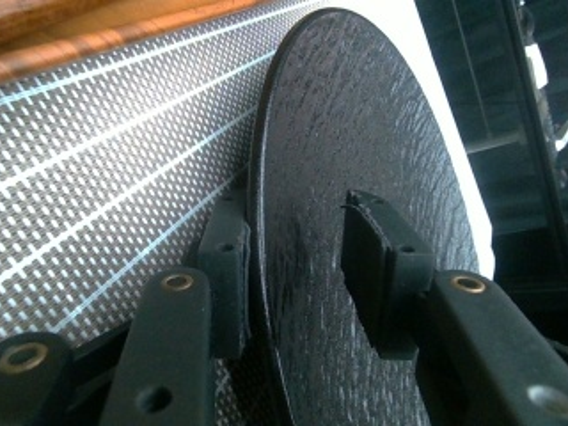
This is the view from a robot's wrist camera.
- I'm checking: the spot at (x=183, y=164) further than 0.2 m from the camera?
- no
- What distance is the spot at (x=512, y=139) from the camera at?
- About 1.462 m from the camera.
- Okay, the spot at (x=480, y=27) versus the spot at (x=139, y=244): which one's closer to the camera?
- the spot at (x=139, y=244)
